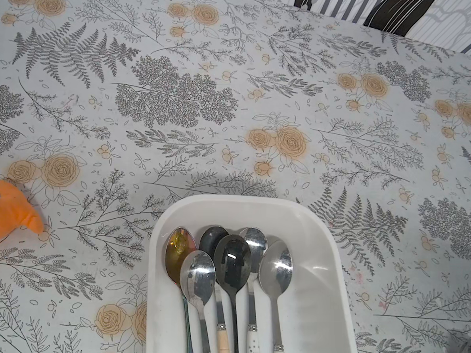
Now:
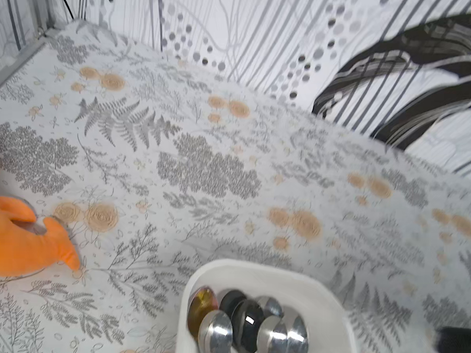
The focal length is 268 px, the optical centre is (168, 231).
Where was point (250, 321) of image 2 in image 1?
[232, 256]
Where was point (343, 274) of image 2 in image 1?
[333, 190]
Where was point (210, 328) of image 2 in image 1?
[191, 270]
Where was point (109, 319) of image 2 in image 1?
[84, 277]
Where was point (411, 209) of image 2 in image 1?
[410, 106]
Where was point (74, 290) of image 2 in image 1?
[43, 253]
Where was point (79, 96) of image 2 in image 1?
[13, 30]
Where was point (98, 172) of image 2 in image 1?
[49, 120]
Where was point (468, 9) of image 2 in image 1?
out of view
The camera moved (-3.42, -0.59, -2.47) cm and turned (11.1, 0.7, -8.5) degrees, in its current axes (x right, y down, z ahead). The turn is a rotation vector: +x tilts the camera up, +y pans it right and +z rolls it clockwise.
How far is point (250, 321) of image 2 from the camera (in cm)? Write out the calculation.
Same point in image 1: (232, 256)
Lens distortion: small, but non-square pixels can throw off triangulation
Estimated depth ≈ 27.8 cm
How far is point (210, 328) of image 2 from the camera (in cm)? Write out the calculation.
Same point in image 1: (191, 270)
Lens distortion: small, but non-square pixels can throw off triangulation
Estimated depth ≈ 27.2 cm
